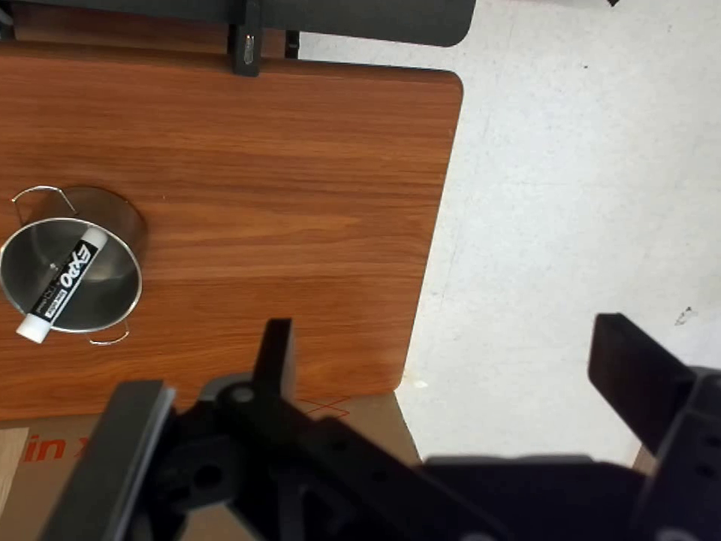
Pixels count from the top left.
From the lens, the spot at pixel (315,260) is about 49.6 centimetres away.
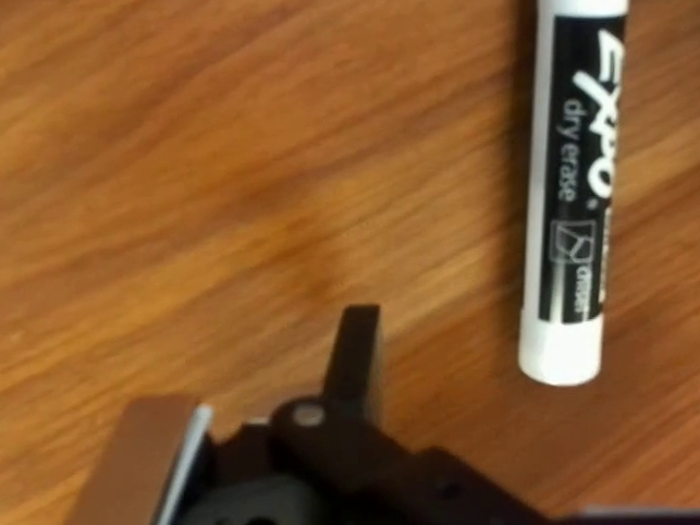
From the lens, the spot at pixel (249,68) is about 14.8 centimetres away.
